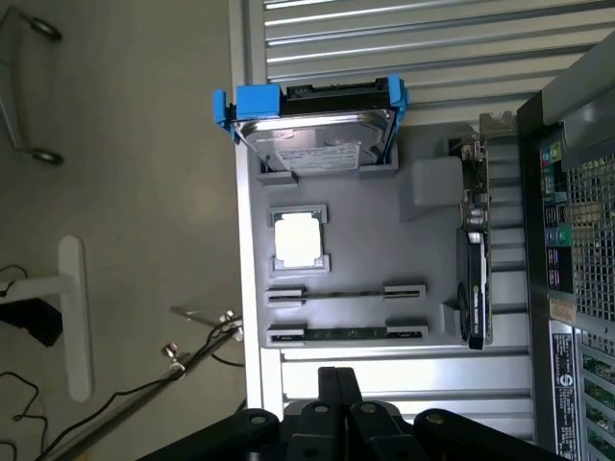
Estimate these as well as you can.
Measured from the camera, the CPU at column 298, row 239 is 0.36m away.
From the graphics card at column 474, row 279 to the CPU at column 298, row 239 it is 0.16m.
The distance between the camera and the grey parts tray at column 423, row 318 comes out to 0.35m.
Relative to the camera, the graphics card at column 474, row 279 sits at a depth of 0.28m.
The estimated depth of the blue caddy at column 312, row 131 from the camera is 0.24m.
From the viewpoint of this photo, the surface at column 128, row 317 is 1.32m away.
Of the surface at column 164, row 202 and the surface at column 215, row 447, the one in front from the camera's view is the surface at column 215, row 447.
